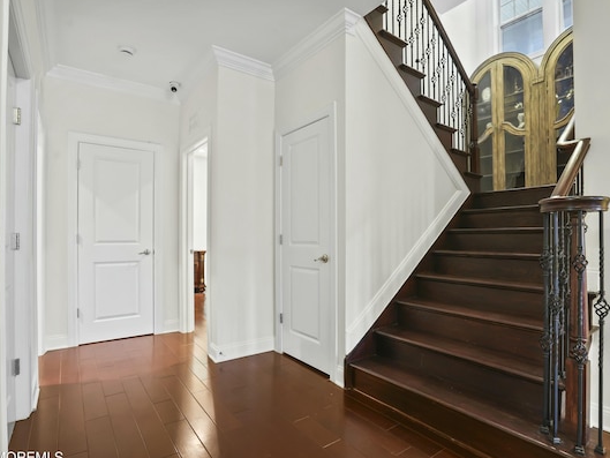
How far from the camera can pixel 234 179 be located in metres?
3.27

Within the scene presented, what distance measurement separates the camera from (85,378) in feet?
9.12

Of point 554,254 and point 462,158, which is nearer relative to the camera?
point 554,254

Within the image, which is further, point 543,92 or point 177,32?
point 543,92

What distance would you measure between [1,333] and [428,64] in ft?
12.7

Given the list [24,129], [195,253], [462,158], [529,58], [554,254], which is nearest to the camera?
[554,254]

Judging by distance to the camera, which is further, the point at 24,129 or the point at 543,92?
the point at 543,92

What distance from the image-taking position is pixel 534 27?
454cm

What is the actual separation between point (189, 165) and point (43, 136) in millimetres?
1290

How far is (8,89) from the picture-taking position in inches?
82.2

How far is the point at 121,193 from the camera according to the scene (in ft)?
12.6

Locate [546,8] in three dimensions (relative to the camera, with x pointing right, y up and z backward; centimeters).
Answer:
(294, 269, -439)

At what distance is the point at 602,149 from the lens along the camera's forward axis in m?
2.03

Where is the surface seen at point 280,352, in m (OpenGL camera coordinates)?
(-0.22, -1.13, -3.32)

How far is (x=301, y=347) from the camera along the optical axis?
310 cm

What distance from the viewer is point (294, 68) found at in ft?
10.5

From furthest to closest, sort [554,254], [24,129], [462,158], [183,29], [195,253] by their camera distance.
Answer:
[195,253] > [462,158] > [183,29] > [24,129] > [554,254]

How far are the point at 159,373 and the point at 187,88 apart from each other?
2774 millimetres

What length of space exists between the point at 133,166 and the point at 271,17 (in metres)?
2.15

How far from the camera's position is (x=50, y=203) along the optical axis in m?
3.51

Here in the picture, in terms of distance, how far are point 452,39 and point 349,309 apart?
15.0 ft

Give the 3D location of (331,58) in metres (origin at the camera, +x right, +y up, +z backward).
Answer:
(0.21, 1.30, -2.80)

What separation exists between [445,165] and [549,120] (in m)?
1.73
